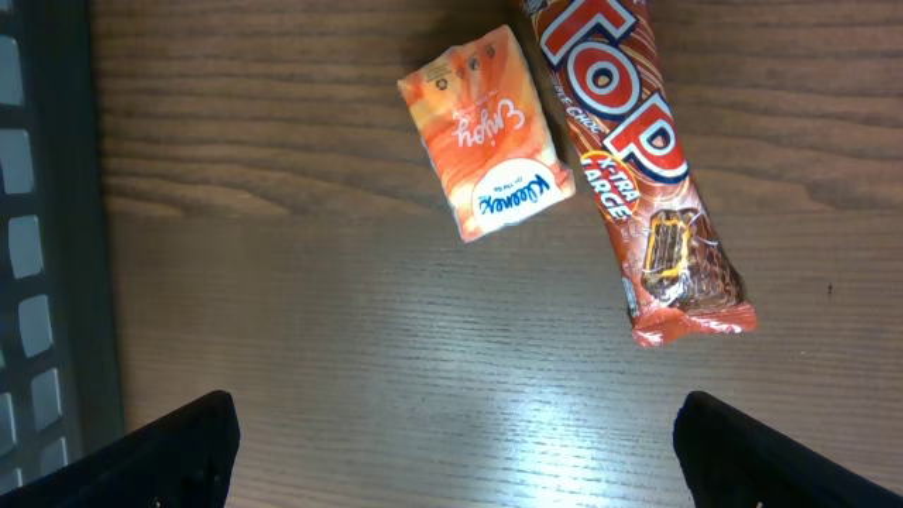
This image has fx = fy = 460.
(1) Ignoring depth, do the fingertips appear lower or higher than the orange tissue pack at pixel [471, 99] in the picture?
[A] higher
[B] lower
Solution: [B] lower
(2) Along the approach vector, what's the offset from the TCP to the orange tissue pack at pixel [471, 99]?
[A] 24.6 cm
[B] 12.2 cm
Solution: [B] 12.2 cm
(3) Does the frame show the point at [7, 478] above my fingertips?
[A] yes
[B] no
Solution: [B] no
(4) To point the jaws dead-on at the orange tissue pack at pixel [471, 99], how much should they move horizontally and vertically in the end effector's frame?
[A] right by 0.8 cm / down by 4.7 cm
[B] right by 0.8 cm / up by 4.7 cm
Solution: [B] right by 0.8 cm / up by 4.7 cm
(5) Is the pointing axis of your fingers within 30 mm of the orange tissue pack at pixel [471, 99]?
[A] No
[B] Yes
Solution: [A] No
